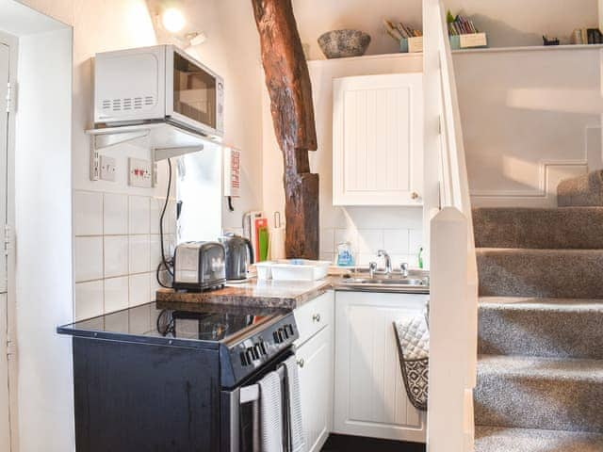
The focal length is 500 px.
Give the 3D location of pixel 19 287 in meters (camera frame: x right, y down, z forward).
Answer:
(-0.96, 0.21, 1.72)

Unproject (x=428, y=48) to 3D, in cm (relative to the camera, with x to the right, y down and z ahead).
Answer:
(52, -73, 206)

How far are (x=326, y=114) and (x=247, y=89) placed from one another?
58cm

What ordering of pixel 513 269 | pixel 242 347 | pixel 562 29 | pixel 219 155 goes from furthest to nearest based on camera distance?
pixel 562 29
pixel 219 155
pixel 513 269
pixel 242 347

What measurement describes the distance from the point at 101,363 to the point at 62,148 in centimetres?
74

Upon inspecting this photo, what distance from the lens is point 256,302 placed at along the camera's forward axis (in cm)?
207

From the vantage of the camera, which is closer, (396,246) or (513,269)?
(513,269)

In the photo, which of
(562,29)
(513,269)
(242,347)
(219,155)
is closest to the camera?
(242,347)

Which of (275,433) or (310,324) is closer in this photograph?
(275,433)

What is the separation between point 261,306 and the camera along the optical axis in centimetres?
207

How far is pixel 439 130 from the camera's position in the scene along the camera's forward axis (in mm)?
2109

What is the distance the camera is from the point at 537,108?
10.8 ft

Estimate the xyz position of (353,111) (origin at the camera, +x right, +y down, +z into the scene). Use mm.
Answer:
(337, -737, 3238)

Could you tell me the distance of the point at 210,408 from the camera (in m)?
1.49

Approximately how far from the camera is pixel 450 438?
1069 mm

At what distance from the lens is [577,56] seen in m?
3.23

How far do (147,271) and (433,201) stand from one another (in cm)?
123

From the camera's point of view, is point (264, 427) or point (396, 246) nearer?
point (264, 427)

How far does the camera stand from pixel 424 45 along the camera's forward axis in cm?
209

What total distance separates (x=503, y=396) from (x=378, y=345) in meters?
1.05

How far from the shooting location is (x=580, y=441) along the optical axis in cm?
152

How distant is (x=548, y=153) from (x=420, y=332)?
161 centimetres

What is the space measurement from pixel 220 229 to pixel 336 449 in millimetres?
1349
